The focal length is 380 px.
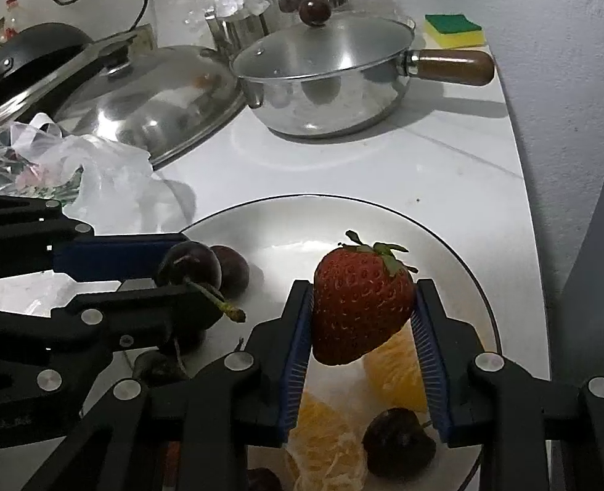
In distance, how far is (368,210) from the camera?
0.629 feet

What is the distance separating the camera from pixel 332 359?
0.117 m

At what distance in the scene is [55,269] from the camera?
0.128 meters

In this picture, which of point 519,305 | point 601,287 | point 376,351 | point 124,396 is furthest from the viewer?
point 601,287

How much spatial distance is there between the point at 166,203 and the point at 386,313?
23.6 centimetres

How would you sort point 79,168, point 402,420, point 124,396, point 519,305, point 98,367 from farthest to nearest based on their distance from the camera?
point 79,168 → point 519,305 → point 402,420 → point 98,367 → point 124,396

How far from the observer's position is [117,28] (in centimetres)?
65.4

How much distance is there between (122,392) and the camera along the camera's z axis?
0.075 m

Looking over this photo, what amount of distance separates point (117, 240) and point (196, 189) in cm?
16.8

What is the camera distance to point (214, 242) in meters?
0.215

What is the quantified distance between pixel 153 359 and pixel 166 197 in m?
0.172

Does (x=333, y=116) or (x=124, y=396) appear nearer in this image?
(x=124, y=396)

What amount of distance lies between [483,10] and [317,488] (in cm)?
59.1

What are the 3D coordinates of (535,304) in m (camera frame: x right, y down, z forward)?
(0.116, 0.034, 0.165)

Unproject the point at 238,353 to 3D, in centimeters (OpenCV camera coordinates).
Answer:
(-1.6, 2.6, 8.8)

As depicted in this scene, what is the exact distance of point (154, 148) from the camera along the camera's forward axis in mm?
352

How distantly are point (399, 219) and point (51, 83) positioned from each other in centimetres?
54.4

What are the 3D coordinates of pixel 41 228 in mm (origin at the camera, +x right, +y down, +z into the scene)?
(-108, -2, 130)

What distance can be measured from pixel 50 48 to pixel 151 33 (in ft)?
0.711

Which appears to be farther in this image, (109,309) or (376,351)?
(376,351)

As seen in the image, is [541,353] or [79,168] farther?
[79,168]

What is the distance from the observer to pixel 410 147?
0.282 meters

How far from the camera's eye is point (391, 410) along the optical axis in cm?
12.7
